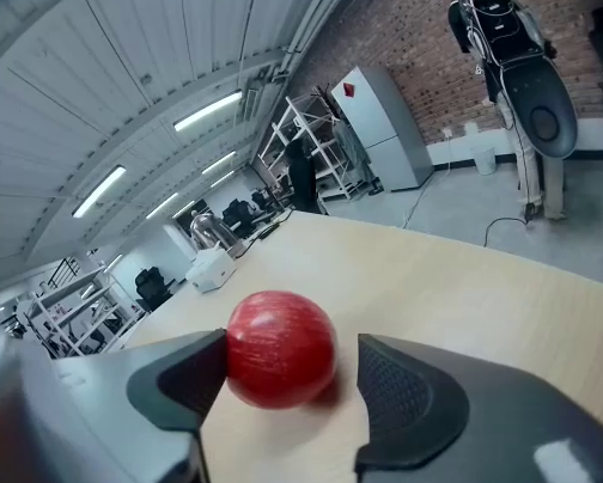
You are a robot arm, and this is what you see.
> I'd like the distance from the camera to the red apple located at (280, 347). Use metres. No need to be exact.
0.1
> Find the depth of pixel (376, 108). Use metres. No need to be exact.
1.6
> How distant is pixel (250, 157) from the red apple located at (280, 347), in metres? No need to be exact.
5.8
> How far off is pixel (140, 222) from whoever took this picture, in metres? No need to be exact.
4.2
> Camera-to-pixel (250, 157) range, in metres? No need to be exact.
5.1
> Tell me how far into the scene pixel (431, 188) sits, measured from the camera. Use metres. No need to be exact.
1.8
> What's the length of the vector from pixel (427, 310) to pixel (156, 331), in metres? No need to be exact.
0.7
